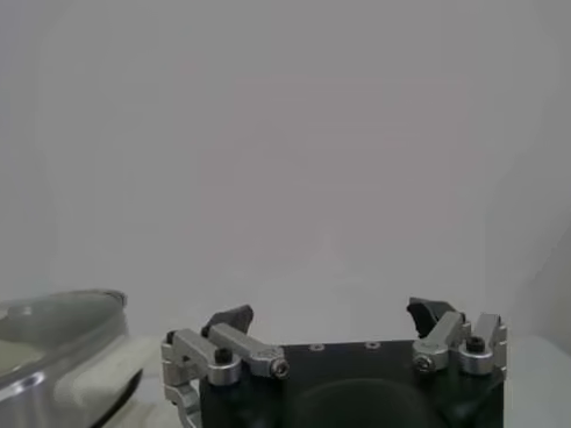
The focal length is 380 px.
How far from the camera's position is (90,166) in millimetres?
697

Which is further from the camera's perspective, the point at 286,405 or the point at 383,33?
the point at 383,33

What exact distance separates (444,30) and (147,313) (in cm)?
70.6

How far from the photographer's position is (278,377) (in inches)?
5.70

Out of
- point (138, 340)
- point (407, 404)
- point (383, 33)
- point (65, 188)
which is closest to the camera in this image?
point (407, 404)

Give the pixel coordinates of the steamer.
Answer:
(5, 348)

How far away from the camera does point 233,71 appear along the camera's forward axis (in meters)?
0.65

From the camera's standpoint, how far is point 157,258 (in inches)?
27.57

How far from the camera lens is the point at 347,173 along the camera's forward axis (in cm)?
64.7

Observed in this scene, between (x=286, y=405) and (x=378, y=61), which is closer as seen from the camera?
(x=286, y=405)

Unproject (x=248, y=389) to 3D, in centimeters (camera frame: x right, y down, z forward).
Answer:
(-1.4, 6.5, 14.3)

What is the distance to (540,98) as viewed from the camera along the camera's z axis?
1.964ft

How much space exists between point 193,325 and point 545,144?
0.69 metres

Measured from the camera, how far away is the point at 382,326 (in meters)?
0.67

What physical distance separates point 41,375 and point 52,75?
586 mm

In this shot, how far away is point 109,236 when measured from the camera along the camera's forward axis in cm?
70.6

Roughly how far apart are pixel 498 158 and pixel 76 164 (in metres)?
0.73

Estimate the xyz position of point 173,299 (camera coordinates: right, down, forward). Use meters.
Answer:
(-0.202, 0.155, 0.706)
